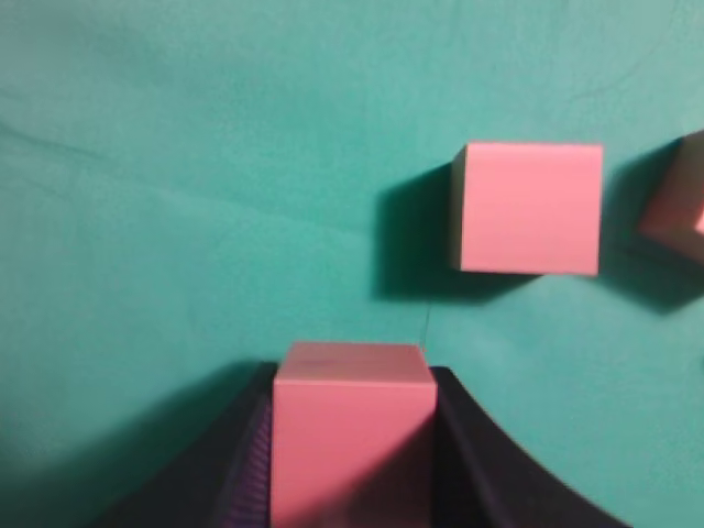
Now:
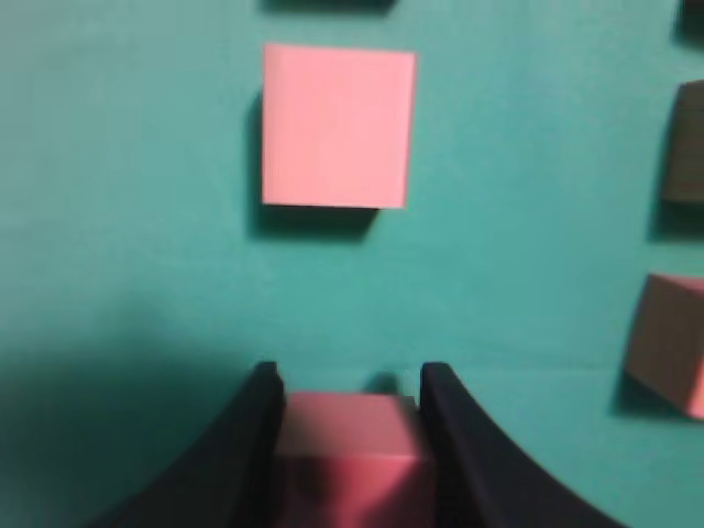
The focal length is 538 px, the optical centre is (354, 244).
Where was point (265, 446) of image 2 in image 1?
on the gripper
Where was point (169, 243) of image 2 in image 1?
out of view
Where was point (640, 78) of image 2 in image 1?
out of view
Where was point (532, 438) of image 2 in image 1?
out of view
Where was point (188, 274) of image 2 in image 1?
out of view
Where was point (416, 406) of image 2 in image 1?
on the gripper
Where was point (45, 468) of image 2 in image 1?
out of view
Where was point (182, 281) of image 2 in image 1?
out of view
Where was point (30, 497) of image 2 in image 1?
out of view
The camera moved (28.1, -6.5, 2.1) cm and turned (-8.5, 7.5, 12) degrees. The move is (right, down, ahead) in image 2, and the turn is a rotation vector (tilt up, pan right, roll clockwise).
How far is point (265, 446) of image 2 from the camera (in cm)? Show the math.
Same point in image 1: it moves with the camera, so can't triangulate
Depth ≈ 9.8 cm
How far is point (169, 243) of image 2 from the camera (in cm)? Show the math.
Same point in image 1: out of view, so can't triangulate
Depth ≈ 15.2 cm
